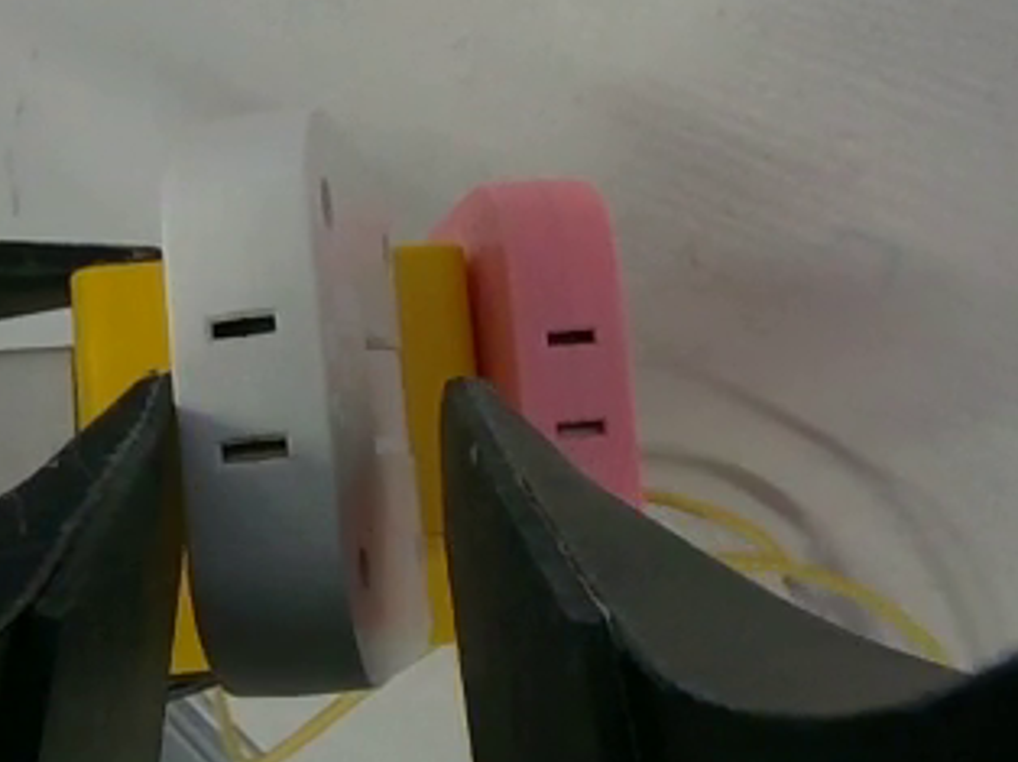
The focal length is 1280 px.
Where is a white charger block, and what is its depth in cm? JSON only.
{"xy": [303, 500], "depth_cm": 12.9}
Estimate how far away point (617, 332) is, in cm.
17.2
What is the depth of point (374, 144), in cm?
31.6
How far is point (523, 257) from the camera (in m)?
0.173
